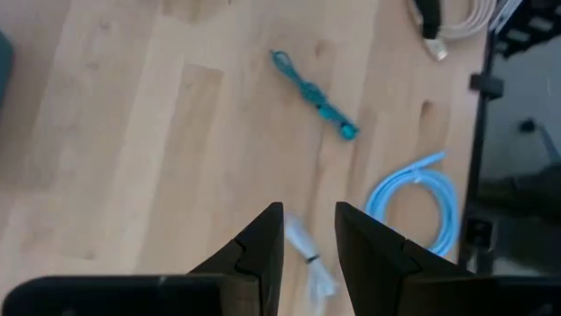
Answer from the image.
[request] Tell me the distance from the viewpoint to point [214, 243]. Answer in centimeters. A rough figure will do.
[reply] 35cm.
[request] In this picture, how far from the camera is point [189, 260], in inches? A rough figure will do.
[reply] 14in.
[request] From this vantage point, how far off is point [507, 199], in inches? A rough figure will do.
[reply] 17in.
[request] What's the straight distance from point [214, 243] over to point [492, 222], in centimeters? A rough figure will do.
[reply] 36cm.
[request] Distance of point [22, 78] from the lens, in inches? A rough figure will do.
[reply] 13in.
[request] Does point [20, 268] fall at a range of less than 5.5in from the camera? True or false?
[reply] False.
